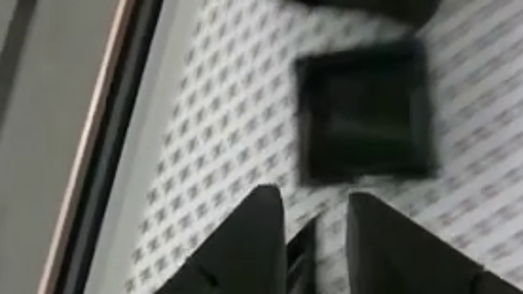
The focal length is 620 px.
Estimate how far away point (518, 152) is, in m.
0.257
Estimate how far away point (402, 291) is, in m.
0.074
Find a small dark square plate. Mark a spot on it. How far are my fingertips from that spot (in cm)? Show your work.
Where the fingertips would meet: pixel (319, 216), depth ~ 11.0 cm
Small dark square plate: pixel (364, 112), depth ~ 28.0 cm
Forward = object depth - fingertip depth = 28.0 - 11.0 = 17.0 cm
Right of the fingertips ~ 3.6 cm
Down from the fingertips ~ -1.7 cm
Straight-line distance = sqrt(forward**2 + right**2 + down**2) = sqrt(17.0**2 + 3.6**2 + (-1.7)**2) = 17.5 cm
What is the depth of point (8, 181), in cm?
159.7
